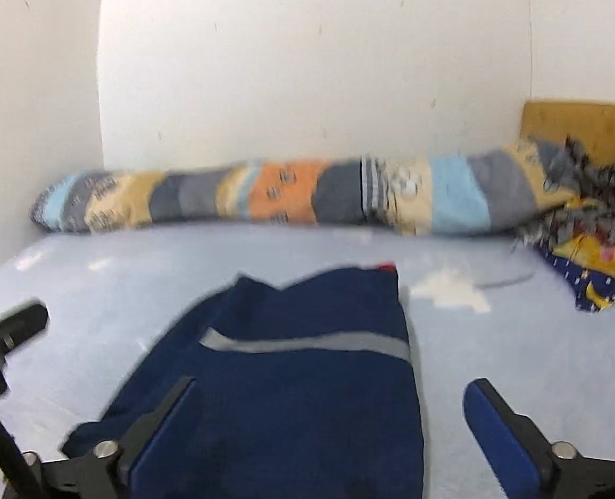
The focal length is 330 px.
Give the depth of the point at (173, 302) relative to the camera. [centimeters]

49.2cm.

how far away is the point at (305, 241) from the camera in this shot
[centimeters]

71.5cm.

Check: the point at (327, 348) nearer than 20cm to camera? True or false?

False.

Which is closer: the point at (336, 484), the point at (278, 61)?

The point at (336, 484).

what is distance of the point at (391, 402) to the camera
[centimeters]

24.5cm.

